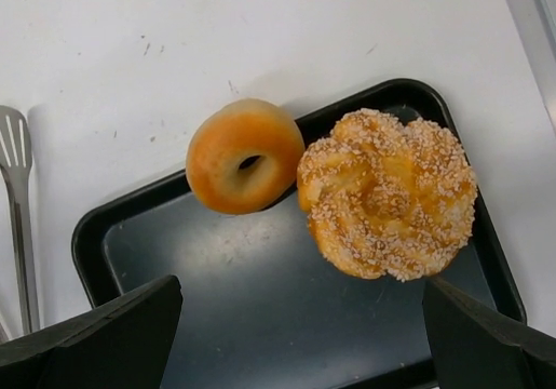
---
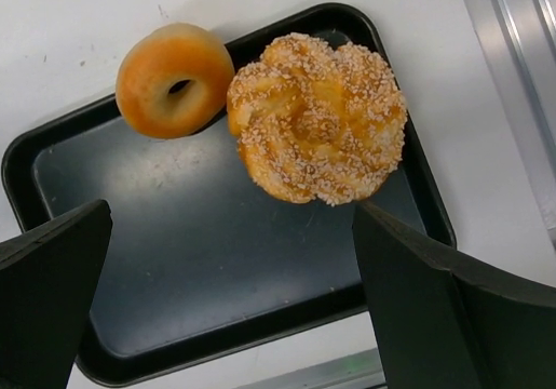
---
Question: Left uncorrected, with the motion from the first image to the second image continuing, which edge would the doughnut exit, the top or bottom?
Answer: top

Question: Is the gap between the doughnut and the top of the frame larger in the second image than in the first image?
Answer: no

